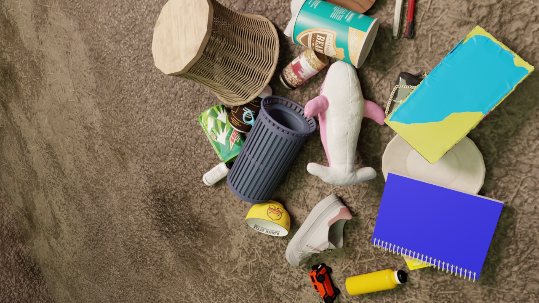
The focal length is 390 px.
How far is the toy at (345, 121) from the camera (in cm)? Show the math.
Opposite edges: (350, 64), (330, 184)
Actual span: about 26.0 cm
Span in the image = sqrt((350 - 330)^2 + (184 - 64)^2) = 122 px
Depth = focal length * actual span / span in the image = 390 * 26.0 / 122 = 83.1 cm
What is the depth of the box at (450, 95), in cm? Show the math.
Opposite edges: (409, 143), (506, 45)
Actual span: about 24.2 cm
Span in the image = sqrt((506 - 409)^2 + (143 - 45)^2) = 138 px
Depth = focal length * actual span / span in the image = 390 * 24.2 / 138 = 68.4 cm
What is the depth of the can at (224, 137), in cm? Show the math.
Opposite edges: (206, 109), (234, 159)
Actual span: about 15.4 cm
Span in the image = sqrt((234 - 206)^2 + (159 - 109)^2) = 57 px
Depth = focal length * actual span / span in the image = 390 * 15.4 / 57 = 105.4 cm
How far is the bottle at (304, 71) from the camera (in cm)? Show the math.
Opposite edges: (284, 86), (325, 55)
Actual span: about 11.6 cm
Span in the image = sqrt((325 - 284)^2 + (86 - 55)^2) = 51 px
Depth = focal length * actual span / span in the image = 390 * 11.6 / 51 = 88.7 cm
